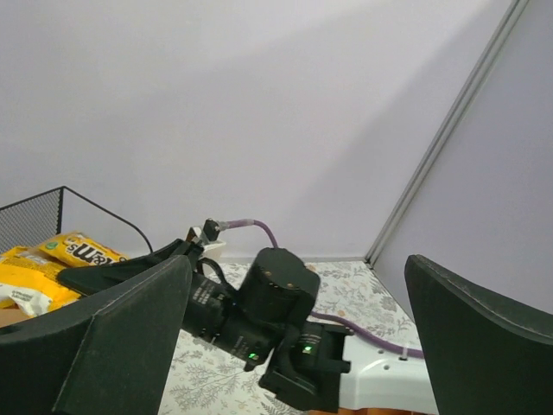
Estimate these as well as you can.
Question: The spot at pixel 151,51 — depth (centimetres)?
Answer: 61.7cm

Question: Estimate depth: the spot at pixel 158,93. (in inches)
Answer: 25.9in

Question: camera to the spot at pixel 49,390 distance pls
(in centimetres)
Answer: 6.9cm

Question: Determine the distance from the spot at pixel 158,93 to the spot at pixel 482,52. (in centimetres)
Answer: 77.6cm

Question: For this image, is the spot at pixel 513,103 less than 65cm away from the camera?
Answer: no

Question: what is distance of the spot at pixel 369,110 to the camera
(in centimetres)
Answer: 85.5cm

